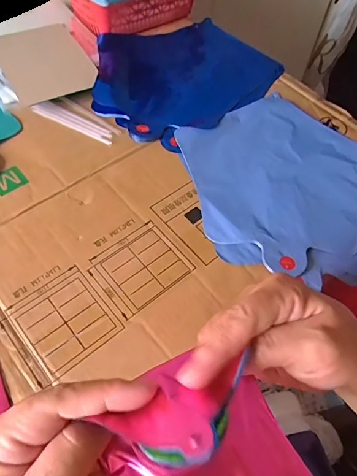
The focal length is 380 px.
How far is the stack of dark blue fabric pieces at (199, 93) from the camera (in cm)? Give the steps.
Edge pixels: (92, 101), (283, 71)
Real span ≈ 27.0 cm
Apparent span = √((283 − 92)² + (101 − 71)²) = 193 px
Distance = focal length × real span ÷ apparent span = 380 × 27.0 ÷ 193 = 53.2 cm
